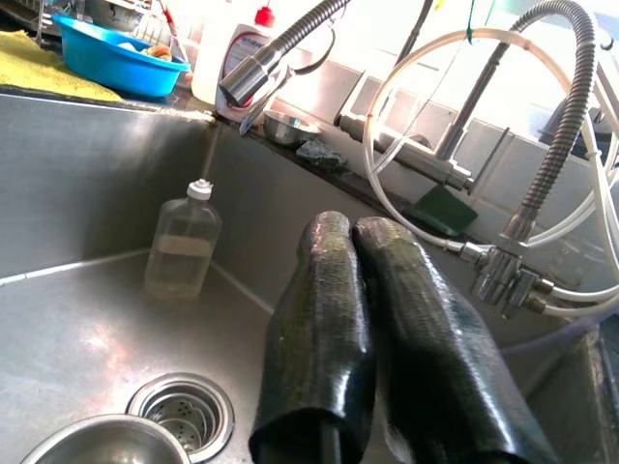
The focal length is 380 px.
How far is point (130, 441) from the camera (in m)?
0.325
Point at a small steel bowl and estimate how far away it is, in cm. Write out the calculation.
Pixel: (288, 130)
Edge pixels: (263, 123), (311, 138)
Span in pixels = √((311 − 263)² + (138 − 123)²) = 50 px
Actual span ≈ 7.4 cm
Distance = focal length × actual span ÷ span in pixels = 380 × 7.4 ÷ 50 = 56.2 cm
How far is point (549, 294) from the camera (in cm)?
28.0
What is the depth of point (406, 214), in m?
0.440
